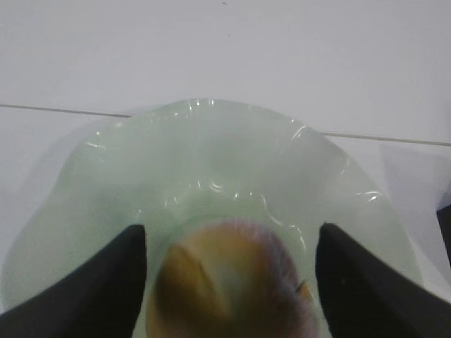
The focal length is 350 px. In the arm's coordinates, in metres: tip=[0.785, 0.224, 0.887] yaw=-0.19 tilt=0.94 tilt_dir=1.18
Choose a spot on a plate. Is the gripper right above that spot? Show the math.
Plate: pixel (180, 165)
Spot straight below the gripper: (179, 302)
Gap right in the image ≈ -0.009 m
Gap up in the image ≈ 0.085 m
Image right, in the arm's axes = (cos(yaw), sin(yaw)) = (cos(-0.19), sin(-0.19)) = (0.982, -0.189)
Image up, in the arm's axes = (-sin(yaw), cos(yaw)) = (0.189, 0.982)
Move = gap right × image right + gap up × image up = -0.009 × (0.982, -0.189) + 0.085 × (0.189, 0.982) = (0.007, 0.085) m
New position = tip + move = (0.785, 0.224) + (0.007, 0.085) = (0.792, 0.309) m
Distance to move = √(0.007² + 0.085²) = 0.085 m
Lined up (within 0.02 m)? 0.085 ≥ 0.02, so no
